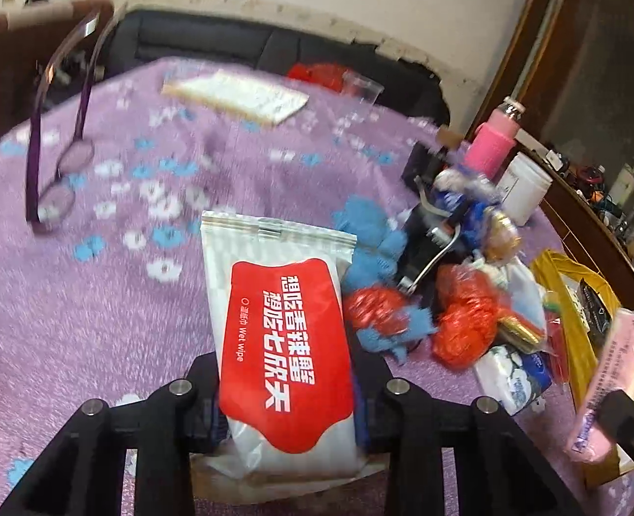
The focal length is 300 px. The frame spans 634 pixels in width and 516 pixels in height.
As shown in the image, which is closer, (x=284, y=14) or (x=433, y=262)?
(x=433, y=262)

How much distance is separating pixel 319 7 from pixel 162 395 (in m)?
1.764

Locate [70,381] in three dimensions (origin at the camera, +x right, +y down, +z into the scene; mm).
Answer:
(-115, 61, 99)

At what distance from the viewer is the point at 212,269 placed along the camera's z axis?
108 millimetres

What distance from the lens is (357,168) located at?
34.7 centimetres

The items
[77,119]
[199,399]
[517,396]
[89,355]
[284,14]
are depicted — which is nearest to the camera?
[199,399]

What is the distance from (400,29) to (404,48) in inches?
4.49

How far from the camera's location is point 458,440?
0.066 metres

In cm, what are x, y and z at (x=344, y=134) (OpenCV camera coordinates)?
(4.4, -18.7, 43.4)

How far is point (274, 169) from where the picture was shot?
11.31 inches

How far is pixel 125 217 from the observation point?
0.592 ft

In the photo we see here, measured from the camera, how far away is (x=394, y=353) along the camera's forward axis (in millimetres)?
176

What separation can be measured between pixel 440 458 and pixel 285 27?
164.6 centimetres

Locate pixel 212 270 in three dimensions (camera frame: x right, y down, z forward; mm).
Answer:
(-39, 5, 108)

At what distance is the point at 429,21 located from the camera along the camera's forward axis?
4.120 feet

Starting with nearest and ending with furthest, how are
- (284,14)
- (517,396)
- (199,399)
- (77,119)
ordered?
1. (199,399)
2. (517,396)
3. (77,119)
4. (284,14)

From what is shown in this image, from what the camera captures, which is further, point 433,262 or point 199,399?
point 433,262

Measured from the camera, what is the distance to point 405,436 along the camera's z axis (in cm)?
6.1

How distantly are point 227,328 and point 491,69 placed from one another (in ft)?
7.129

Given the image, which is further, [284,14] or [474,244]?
[284,14]

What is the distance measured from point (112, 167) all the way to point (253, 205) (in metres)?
0.132

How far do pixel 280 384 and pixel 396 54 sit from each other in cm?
184.3

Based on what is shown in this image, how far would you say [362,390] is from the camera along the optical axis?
8.0 centimetres
